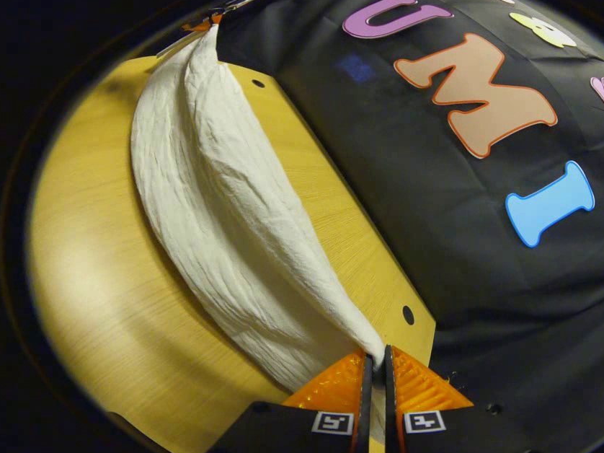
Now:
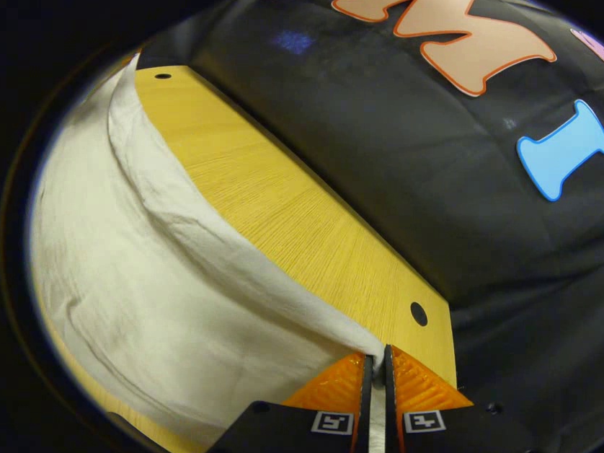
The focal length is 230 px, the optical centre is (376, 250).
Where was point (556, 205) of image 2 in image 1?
[534, 251]
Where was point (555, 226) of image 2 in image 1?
[531, 268]
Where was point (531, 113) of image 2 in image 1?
[522, 174]
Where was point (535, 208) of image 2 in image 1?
[513, 251]
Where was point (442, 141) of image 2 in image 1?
[449, 191]
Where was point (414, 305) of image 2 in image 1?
[406, 308]
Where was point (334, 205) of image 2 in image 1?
[364, 222]
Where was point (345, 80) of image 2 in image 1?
[393, 136]
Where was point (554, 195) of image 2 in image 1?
[532, 243]
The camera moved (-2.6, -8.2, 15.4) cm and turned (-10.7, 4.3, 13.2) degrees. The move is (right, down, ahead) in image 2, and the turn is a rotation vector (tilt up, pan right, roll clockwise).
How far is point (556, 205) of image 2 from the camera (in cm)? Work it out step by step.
In image 1: (534, 251)
Lens distortion: too large to triangulate
Estimated depth ≈ 38.3 cm
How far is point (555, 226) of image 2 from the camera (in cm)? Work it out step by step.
In image 1: (531, 268)
Lens distortion: too large to triangulate
Estimated depth ≈ 41.8 cm
